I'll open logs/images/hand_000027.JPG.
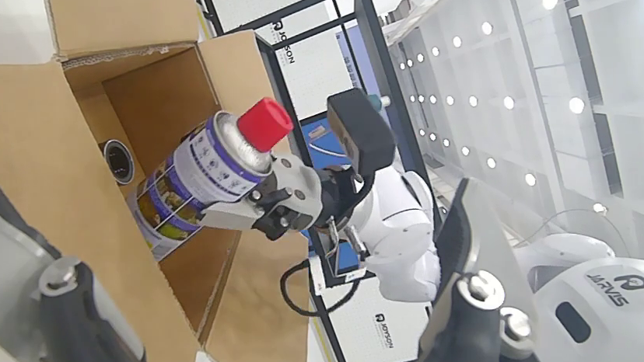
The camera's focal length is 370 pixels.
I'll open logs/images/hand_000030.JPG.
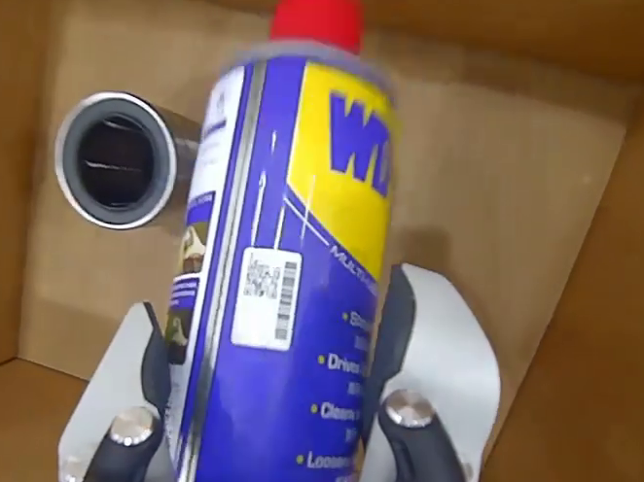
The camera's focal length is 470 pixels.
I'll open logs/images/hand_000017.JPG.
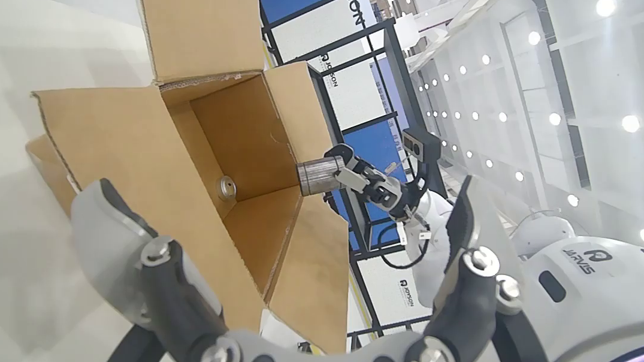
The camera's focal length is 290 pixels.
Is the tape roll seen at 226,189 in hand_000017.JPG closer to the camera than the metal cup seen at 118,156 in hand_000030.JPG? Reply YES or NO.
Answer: NO.
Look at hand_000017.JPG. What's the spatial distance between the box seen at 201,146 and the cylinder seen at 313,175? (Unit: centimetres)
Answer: 24.5 centimetres.
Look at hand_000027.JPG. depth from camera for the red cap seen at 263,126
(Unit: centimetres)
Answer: 26.8 centimetres.
